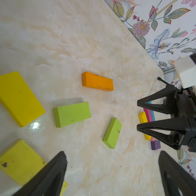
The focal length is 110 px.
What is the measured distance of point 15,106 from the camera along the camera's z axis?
146 mm

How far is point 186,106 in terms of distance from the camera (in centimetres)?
16.0

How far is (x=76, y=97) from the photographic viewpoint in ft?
0.722

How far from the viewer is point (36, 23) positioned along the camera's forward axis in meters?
0.195

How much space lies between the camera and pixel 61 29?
22.7cm

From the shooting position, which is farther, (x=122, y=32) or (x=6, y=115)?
(x=122, y=32)

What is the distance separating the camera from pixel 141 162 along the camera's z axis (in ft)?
1.095

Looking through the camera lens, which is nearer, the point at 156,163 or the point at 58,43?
the point at 58,43

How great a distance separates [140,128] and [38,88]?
0.173 metres

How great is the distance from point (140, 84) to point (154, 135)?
0.985ft

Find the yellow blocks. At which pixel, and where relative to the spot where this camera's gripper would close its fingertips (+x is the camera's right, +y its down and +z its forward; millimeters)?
(15, 98), offset (-111, -48, 52)

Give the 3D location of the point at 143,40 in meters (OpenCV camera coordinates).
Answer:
(0.246, -0.291, 0.556)

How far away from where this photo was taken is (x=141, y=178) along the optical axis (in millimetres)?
315

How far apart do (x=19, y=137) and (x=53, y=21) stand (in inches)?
7.62

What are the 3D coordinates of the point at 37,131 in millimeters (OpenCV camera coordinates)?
(-83, 44, 169)

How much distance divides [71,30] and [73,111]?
0.538ft

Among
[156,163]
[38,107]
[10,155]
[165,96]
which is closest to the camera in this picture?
[10,155]

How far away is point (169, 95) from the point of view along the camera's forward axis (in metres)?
0.187
